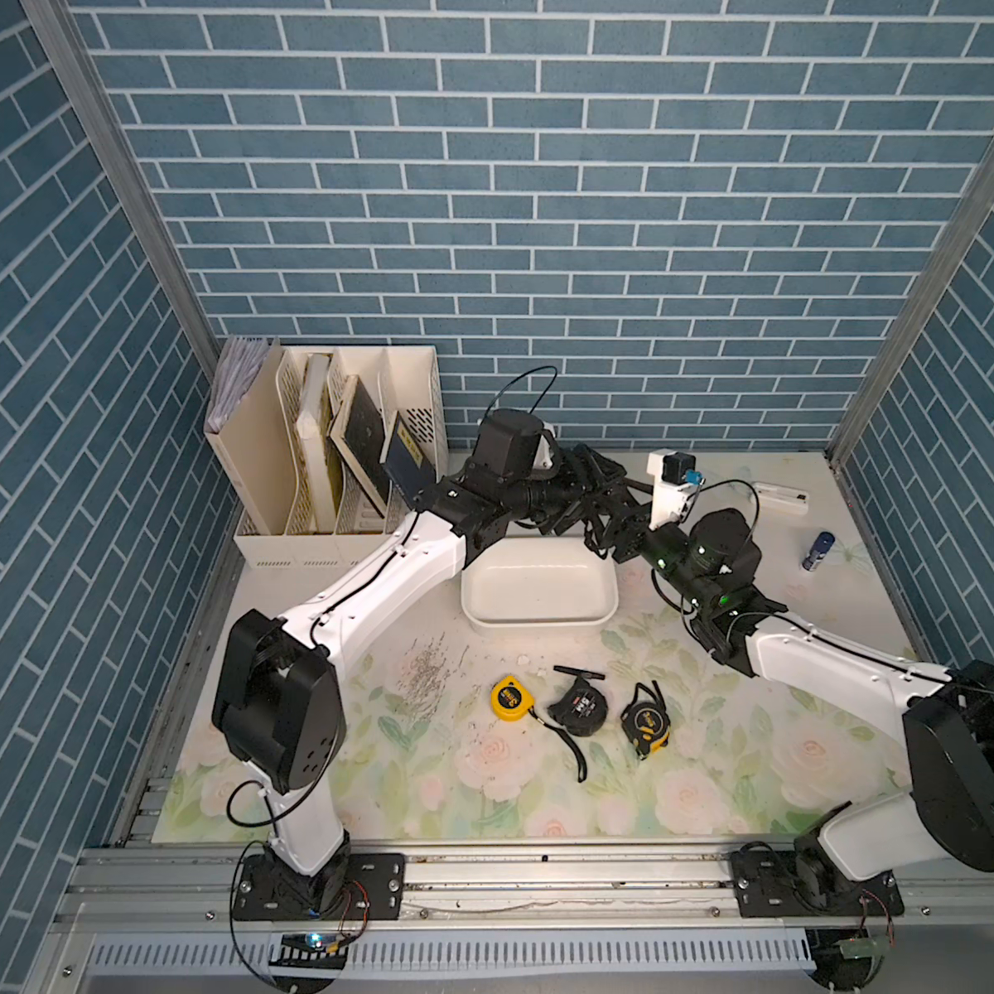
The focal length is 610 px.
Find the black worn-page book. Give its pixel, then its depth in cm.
(356, 435), 100.4 cm
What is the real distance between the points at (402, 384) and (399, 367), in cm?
3.6
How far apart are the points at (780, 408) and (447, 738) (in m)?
0.866
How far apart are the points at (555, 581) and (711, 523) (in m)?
0.433
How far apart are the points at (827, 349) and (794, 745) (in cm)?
67.9
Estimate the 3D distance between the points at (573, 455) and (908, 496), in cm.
68.7
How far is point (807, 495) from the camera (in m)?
1.140
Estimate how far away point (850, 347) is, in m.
1.080
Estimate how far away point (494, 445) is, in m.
0.621
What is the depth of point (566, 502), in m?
0.725
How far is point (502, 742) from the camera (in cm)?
86.9
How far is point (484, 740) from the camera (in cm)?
87.0
